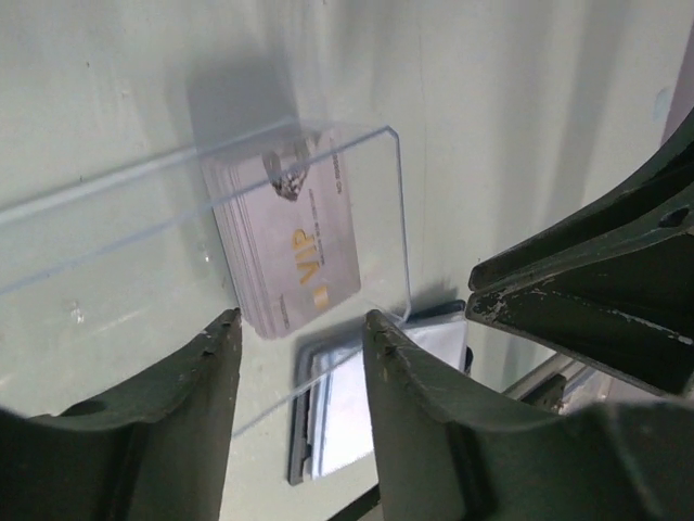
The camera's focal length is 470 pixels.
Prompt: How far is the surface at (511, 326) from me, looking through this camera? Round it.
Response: 20 cm

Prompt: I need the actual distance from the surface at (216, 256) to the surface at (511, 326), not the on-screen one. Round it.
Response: 13 cm

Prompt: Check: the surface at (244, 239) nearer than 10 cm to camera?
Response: No

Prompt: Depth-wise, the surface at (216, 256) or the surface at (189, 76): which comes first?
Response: The surface at (189, 76)

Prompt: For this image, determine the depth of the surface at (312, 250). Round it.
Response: 22 cm

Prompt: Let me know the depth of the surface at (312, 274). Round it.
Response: 22 cm

